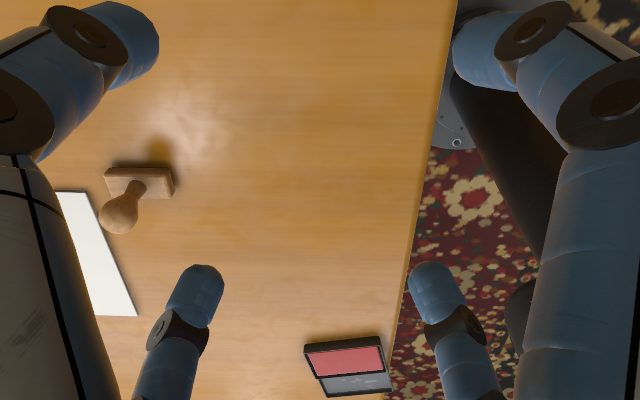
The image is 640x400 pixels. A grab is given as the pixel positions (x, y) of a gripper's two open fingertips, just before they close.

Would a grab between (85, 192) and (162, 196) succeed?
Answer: Yes

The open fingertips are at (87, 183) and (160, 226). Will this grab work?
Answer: Yes

